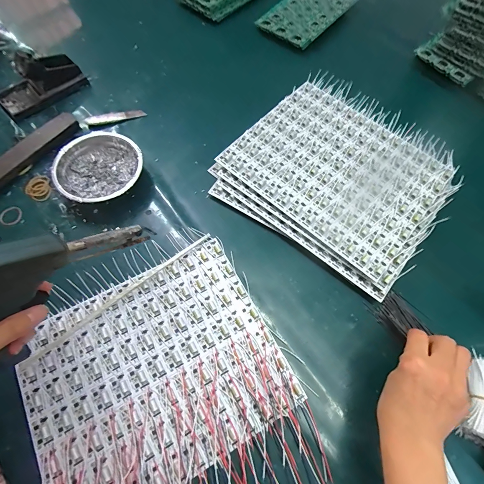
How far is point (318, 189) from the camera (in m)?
0.444
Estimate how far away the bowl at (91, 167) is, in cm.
45.7
